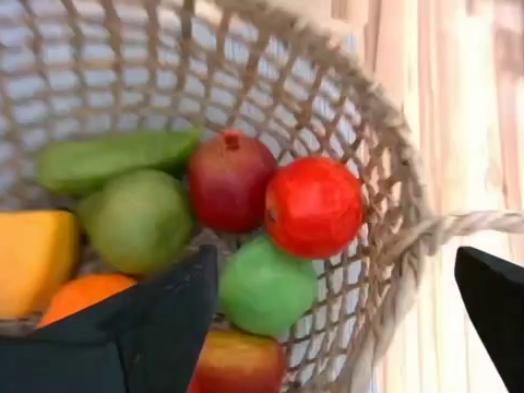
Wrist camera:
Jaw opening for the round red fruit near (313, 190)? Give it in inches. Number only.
2.7
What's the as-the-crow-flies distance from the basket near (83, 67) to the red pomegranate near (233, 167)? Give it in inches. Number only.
5.0
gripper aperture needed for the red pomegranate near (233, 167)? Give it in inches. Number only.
2.4
